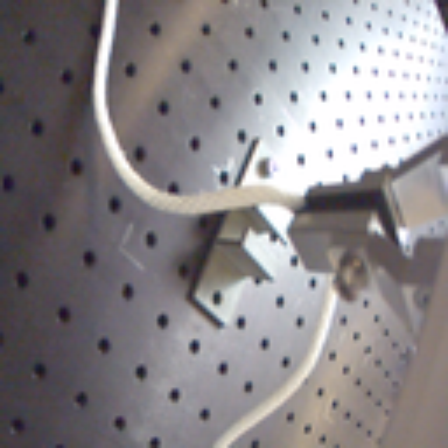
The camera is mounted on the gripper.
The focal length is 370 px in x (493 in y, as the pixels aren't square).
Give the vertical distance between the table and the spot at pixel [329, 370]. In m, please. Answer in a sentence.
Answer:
Its height is 0.000 metres.
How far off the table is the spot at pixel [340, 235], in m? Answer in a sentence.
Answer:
It's 0.112 metres up.
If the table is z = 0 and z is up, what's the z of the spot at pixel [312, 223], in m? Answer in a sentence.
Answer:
Its height is 0.098 metres.
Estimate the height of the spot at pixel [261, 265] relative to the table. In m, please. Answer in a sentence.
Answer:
Its height is 0.029 metres.
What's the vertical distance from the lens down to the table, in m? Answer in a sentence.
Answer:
The camera is at 0.180 metres.
